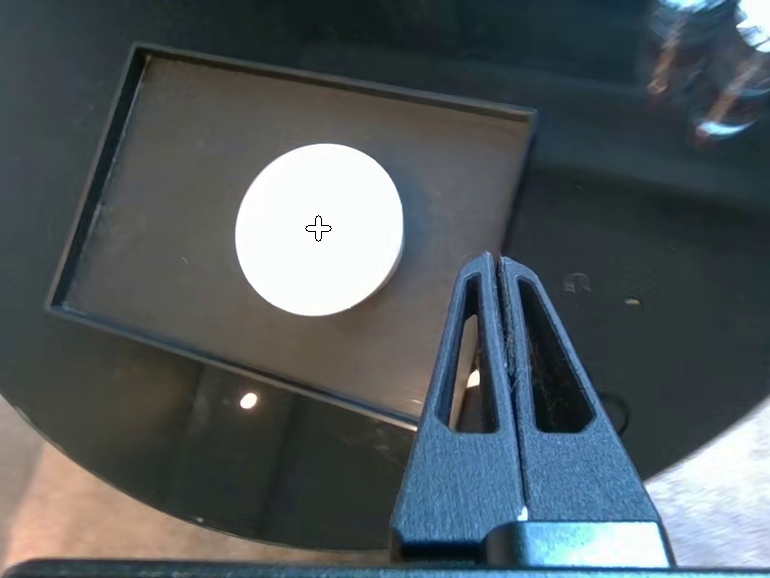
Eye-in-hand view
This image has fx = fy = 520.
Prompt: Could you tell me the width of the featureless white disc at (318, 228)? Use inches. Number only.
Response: 5.1

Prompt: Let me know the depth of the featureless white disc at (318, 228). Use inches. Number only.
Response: 15.0

